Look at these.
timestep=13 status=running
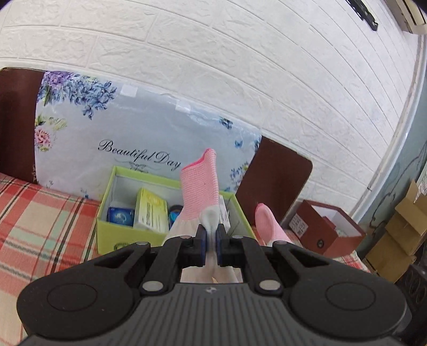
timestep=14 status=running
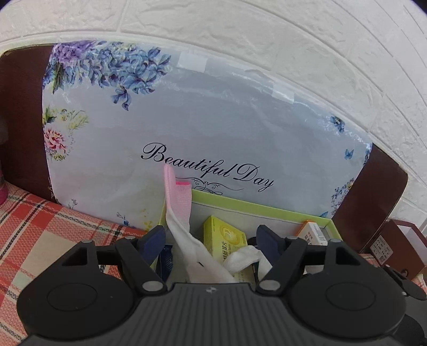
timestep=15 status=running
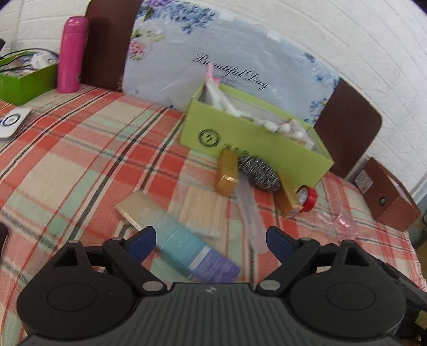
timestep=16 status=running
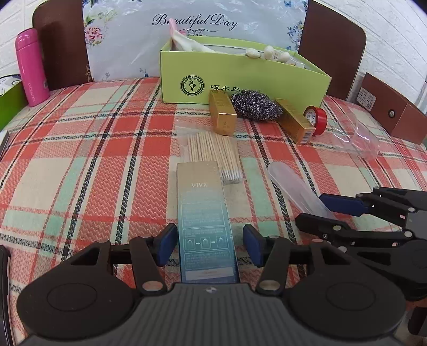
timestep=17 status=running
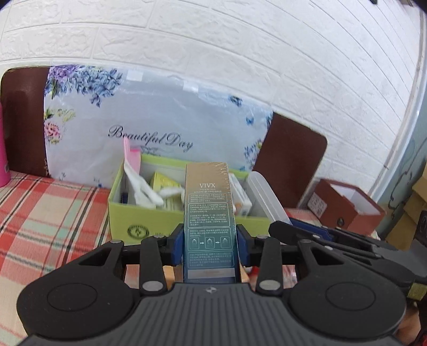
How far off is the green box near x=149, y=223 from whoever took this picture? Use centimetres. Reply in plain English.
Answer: It's 28.4 centimeters away.
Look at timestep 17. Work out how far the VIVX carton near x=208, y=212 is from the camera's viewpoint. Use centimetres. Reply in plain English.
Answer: I'd say 14.0 centimeters.
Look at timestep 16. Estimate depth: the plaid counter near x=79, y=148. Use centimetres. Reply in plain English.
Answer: About 21.6 centimeters.
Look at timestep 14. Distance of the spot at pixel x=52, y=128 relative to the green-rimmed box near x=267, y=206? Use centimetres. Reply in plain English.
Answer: It comes to 32.7 centimeters.
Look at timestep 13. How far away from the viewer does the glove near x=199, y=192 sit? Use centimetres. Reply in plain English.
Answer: 15.7 centimeters.
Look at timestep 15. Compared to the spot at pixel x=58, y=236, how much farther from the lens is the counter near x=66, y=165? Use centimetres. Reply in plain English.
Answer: 6.4 centimeters, approximately.
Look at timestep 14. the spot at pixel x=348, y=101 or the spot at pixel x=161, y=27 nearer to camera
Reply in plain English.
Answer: The spot at pixel x=161, y=27 is nearer the lens.
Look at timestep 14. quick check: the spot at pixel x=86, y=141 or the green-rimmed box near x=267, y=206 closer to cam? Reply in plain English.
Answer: The spot at pixel x=86, y=141 is closer to the camera.
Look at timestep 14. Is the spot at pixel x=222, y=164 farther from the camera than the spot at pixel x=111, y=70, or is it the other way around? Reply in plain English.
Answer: The spot at pixel x=222, y=164 is the more distant one.
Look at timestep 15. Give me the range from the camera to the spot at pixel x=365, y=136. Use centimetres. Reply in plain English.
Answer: I'd estimate 43.6 centimeters.
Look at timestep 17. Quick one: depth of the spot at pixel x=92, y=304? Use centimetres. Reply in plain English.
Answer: The depth is 4.2 centimeters.
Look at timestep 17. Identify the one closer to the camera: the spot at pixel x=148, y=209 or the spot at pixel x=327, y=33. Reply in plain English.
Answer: The spot at pixel x=148, y=209.
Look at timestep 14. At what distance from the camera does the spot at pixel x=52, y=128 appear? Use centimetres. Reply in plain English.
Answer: Its depth is about 19.8 centimeters.
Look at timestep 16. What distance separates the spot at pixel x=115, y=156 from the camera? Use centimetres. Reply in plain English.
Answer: Its depth is about 21.4 centimeters.
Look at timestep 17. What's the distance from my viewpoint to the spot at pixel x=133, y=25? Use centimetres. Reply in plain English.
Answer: 26.8 centimeters, roughly.
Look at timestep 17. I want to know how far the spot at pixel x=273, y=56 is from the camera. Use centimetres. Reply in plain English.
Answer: I'd say 35.5 centimeters.
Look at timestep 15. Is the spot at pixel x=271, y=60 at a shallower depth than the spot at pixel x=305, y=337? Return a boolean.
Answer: false
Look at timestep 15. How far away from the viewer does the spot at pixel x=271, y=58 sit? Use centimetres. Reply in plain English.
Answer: Around 35.5 centimeters.
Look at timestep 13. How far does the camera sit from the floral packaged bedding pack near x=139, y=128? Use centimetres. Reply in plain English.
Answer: It's about 34.9 centimeters away.
